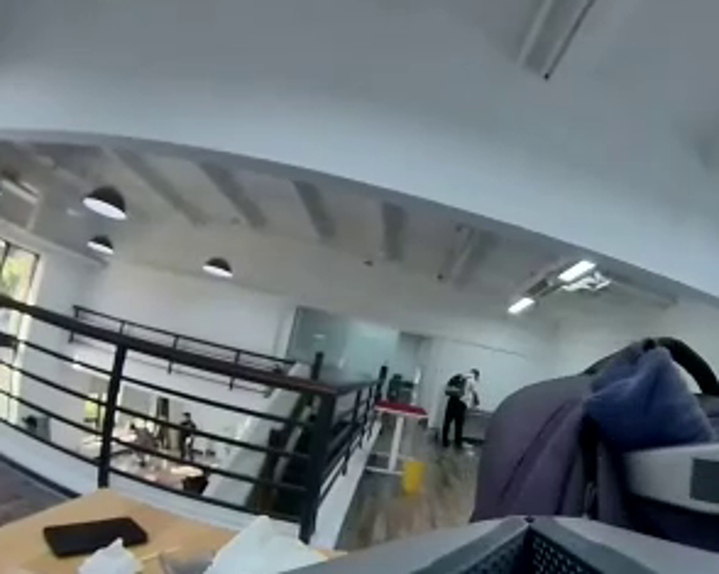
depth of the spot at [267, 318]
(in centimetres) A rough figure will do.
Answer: 581
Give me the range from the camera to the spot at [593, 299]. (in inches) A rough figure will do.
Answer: 169
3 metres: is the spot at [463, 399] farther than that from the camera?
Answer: yep
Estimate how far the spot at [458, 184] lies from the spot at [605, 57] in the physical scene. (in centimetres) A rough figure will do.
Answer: 142
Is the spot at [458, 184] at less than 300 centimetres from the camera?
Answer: yep
